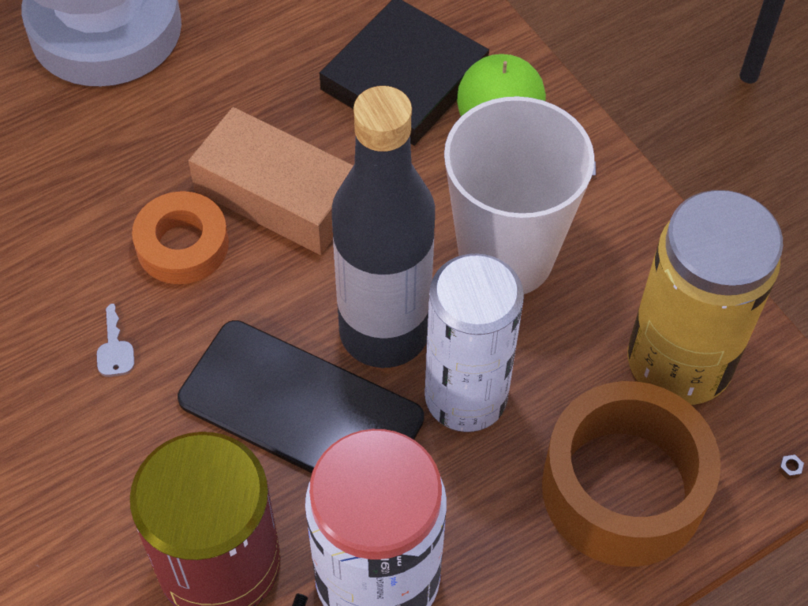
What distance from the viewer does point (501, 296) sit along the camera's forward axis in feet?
2.604

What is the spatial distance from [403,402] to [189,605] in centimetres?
18.6

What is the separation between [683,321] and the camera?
32.36 inches

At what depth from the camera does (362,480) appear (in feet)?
2.414

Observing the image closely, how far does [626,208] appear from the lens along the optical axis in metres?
0.987

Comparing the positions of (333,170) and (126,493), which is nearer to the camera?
(126,493)

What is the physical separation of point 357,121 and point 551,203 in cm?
24.2

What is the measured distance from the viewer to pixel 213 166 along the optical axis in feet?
3.137

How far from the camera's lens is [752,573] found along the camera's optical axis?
1.710 m

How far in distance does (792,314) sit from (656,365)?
108.1cm

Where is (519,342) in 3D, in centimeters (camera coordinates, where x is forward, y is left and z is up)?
(93.2, -7.6, -2.6)

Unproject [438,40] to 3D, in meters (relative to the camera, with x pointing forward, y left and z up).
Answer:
(1.036, -0.025, 0.192)

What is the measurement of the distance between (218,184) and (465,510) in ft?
0.920

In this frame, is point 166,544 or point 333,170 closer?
point 166,544

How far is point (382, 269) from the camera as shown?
32.19 inches

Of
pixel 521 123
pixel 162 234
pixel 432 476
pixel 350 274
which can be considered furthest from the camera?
pixel 162 234

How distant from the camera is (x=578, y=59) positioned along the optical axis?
6.950 feet
